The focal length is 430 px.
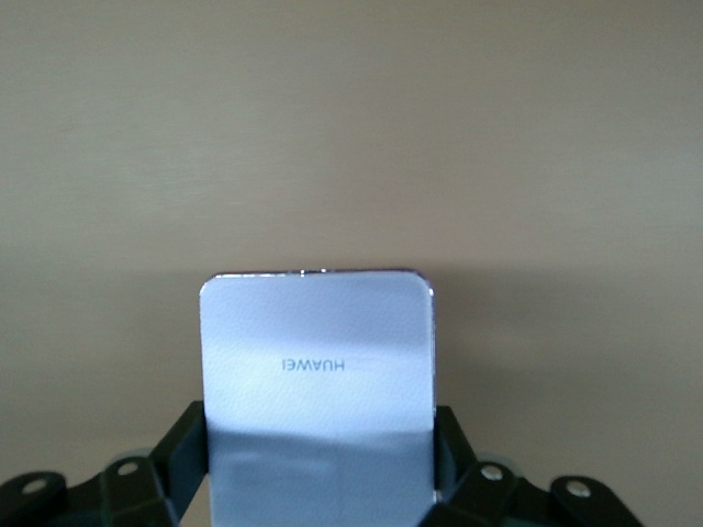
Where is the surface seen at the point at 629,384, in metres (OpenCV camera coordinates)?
(0.156, 0.068, 0.239)

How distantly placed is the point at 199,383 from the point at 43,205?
120 millimetres

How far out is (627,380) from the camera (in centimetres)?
23.8

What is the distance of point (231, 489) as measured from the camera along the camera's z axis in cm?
13.4

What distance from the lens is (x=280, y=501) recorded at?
0.133m

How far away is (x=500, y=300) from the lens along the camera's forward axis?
0.754 feet

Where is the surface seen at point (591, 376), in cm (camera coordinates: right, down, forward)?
(13.3, 6.2, 23.7)

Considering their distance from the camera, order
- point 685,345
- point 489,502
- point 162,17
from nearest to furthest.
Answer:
point 489,502 → point 162,17 → point 685,345

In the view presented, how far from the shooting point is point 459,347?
231mm

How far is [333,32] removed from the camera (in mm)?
212

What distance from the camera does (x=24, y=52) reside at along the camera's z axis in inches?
8.10

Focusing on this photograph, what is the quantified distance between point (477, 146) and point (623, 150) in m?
0.080

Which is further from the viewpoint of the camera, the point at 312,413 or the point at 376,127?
the point at 376,127

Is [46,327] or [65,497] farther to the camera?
[46,327]

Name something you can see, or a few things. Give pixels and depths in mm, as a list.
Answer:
- phone (317, 351): 131 mm

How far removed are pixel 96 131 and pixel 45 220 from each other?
0.052m

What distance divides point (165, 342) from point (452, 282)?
15.5 cm

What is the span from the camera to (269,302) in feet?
0.431
